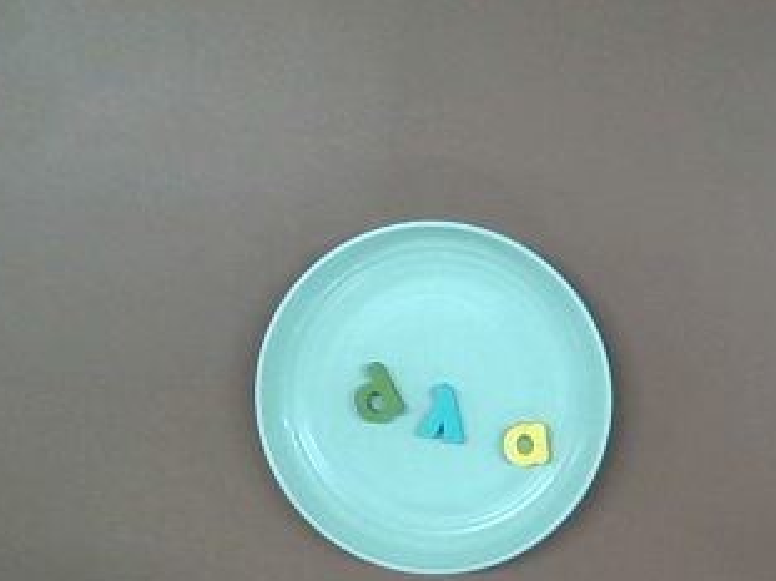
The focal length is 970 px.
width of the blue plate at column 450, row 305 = 197 millimeters.
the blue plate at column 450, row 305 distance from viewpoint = 546 millimeters.
